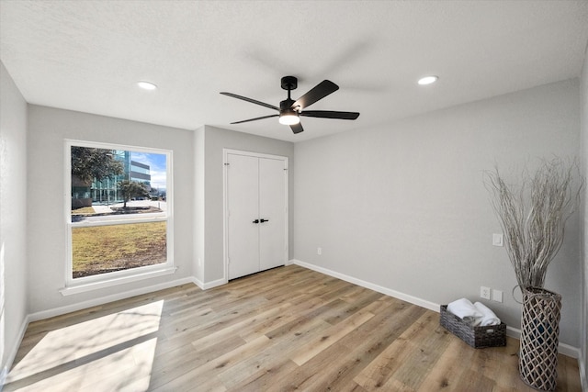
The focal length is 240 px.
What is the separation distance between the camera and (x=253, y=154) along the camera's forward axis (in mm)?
4219

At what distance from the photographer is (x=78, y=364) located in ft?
6.78

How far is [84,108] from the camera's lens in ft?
9.48

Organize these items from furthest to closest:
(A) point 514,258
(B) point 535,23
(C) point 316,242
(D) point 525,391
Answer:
(C) point 316,242 → (A) point 514,258 → (D) point 525,391 → (B) point 535,23

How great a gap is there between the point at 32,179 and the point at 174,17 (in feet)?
8.95

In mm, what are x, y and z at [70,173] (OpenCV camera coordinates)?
(-2727, -269, 2984)

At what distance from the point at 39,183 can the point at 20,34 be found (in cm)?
193

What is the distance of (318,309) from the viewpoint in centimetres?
302

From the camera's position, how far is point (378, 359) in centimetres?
213

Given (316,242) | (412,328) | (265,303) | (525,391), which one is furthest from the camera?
(316,242)

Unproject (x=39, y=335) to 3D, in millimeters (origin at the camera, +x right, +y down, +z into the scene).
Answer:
(-2589, 1418, 2486)

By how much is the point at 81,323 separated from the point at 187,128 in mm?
2769

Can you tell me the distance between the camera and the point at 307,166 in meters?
4.62

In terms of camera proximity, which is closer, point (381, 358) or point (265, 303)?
point (381, 358)

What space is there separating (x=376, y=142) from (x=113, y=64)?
3.08 metres

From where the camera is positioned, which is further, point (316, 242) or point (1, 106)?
point (316, 242)

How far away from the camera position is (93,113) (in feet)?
10.0

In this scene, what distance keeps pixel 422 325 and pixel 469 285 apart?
70 centimetres

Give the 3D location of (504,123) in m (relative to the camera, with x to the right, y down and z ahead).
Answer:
(2.14, -0.74, 2.48)

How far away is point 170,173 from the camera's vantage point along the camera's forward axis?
12.3 feet

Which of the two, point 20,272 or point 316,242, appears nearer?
point 20,272

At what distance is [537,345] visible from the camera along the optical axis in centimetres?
182

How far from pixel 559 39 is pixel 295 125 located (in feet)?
6.37
